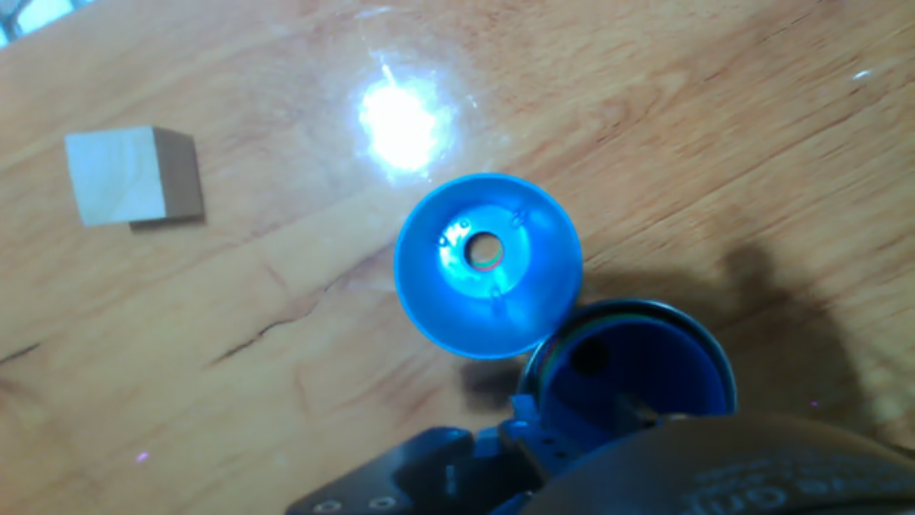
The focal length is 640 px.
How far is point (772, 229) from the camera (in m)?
0.402
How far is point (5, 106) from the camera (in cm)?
38.9
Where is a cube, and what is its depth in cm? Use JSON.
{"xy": [135, 178], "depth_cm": 34.3}
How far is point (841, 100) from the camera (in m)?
0.394
